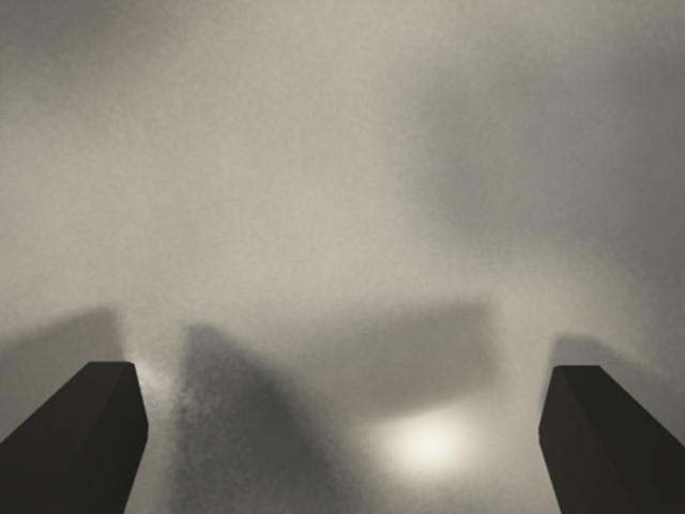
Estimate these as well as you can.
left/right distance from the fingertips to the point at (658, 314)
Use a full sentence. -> The sideways correction needed to align the end effector with the point at (658, 314) is 49 mm to the right.
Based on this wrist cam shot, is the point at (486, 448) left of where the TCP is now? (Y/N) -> N.
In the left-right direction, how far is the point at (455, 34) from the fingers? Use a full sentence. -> The left/right gap between the gripper fingers and the point at (455, 34) measures 15 mm to the right.
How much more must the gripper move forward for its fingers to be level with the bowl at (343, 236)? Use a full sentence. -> Along the gripper's pointing direction, the bowl lies ahead of the fingertips by 19 mm.
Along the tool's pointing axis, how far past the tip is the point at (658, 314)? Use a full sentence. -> Along the gripper's pointing direction, the point at (658, 314) lies ahead of the fingertips by 9 mm.
